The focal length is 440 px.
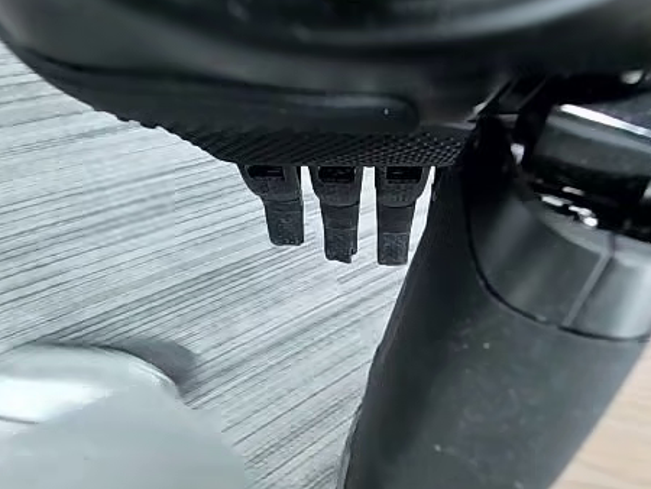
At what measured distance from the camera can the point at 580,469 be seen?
1.636ft

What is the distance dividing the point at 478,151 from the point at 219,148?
0.058 metres

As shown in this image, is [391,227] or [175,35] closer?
[175,35]

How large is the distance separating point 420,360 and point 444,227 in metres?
0.021

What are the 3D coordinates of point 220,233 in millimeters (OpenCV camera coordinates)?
(-144, -16, 643)

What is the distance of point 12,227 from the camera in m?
0.550

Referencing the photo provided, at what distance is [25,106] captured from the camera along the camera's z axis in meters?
0.575

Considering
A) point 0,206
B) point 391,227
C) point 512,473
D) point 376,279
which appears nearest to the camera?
point 512,473

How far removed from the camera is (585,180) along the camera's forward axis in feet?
0.185

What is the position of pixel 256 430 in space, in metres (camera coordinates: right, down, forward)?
(-0.091, 0.253, 0.620)

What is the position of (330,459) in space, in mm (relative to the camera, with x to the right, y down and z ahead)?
(9, 315, 655)

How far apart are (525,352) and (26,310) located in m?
0.607

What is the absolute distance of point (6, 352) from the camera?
0.531 metres

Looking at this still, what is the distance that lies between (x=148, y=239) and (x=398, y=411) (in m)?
0.585

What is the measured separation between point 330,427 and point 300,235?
0.550 meters

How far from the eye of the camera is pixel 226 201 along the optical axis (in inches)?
25.75

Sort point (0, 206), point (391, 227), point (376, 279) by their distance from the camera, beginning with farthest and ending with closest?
point (376, 279) > point (0, 206) > point (391, 227)

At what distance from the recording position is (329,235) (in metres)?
0.191

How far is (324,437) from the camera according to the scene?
65.6cm

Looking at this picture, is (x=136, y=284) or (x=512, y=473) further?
(x=136, y=284)

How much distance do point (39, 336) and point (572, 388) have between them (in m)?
0.606

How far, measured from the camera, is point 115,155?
1.985 ft
